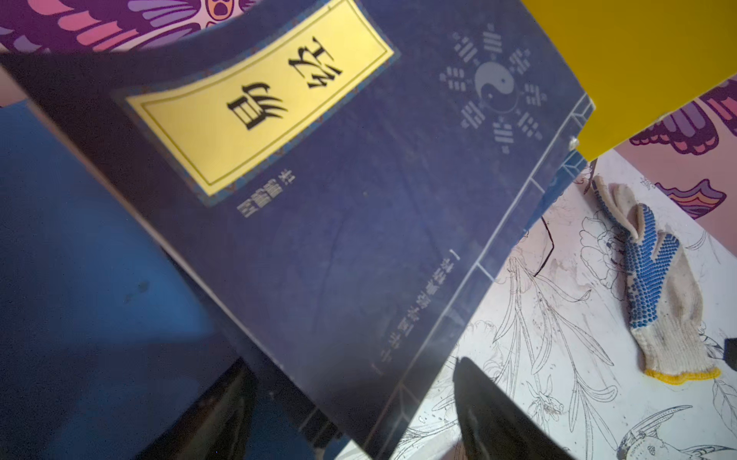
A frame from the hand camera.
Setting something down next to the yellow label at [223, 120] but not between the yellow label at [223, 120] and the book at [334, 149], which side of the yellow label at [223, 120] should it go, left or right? Left.
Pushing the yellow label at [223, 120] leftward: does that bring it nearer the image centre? No.
